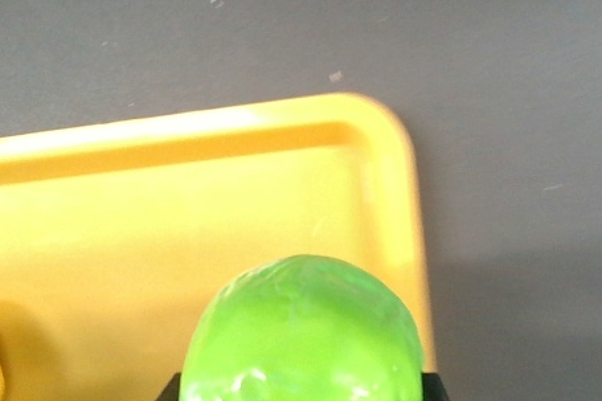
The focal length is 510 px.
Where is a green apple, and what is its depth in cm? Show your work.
Location: (301, 397)
Edge pixels: (180, 396), (421, 396)
Size in the image = 421 - 180 = 241 px
Real size ≈ 6.2 cm
Depth = focal length × real size / size in the image = 510 × 6.2 / 241 = 13.1 cm
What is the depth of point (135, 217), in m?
0.29
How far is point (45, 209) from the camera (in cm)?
29.8
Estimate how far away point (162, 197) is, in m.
0.29
